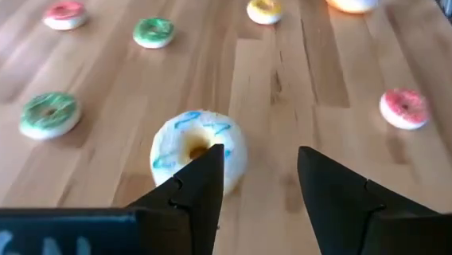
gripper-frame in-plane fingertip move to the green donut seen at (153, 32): left: 0.125m; up: 0.042m
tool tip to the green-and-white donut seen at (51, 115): 0.236m
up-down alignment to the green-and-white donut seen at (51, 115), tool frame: down: 0.029m
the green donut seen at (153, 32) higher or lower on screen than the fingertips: higher
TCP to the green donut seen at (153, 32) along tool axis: 0.246m
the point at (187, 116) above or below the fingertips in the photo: above
